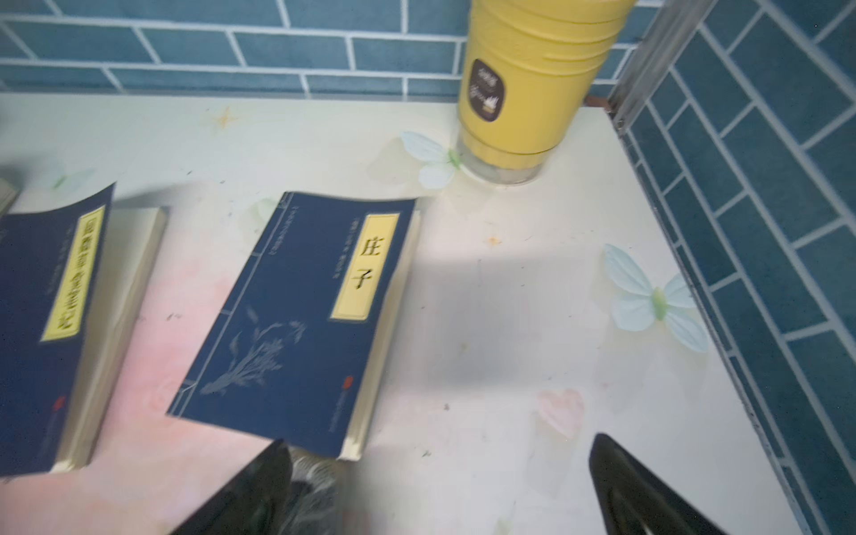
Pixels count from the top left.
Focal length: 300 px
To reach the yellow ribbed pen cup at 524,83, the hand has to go right.
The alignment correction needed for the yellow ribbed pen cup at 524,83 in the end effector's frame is 2.8 inches right and 4.1 inches up.
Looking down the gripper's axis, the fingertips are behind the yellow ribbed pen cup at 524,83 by 7.9 inches.
